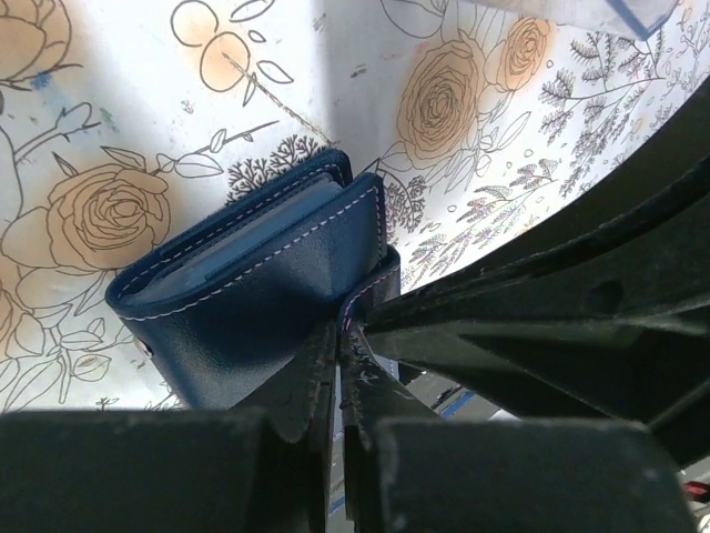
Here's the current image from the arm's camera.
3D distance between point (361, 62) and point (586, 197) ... 2.6 inches
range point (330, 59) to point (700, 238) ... 3.5 inches
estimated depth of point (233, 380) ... 5.1 inches
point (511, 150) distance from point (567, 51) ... 1.6 inches
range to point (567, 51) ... 7.4 inches
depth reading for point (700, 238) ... 3.3 inches
